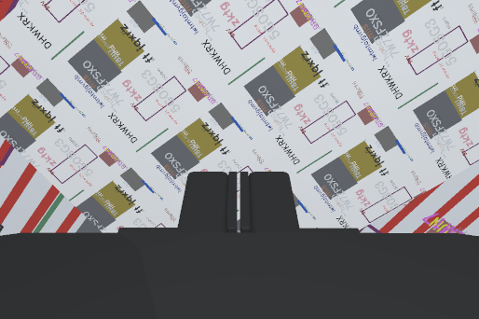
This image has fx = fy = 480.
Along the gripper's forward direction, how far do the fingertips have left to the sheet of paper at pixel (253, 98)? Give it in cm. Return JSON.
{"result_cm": 12.1}
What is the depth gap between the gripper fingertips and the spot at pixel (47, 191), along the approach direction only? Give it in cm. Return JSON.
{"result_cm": 12.1}
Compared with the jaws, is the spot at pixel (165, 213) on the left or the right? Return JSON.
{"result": "left"}
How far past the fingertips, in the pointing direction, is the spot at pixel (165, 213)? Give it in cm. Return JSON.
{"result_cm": 12.0}
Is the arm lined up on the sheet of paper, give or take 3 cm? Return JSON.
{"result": true}
